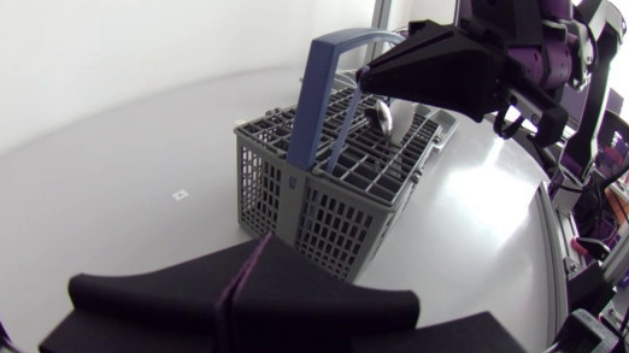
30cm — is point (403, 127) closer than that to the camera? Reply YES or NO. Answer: YES
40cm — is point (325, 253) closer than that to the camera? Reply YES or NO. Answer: YES
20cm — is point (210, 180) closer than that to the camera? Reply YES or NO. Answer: NO
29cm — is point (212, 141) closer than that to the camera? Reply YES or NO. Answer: NO
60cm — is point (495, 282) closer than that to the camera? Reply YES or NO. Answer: YES
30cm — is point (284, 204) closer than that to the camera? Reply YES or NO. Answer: YES
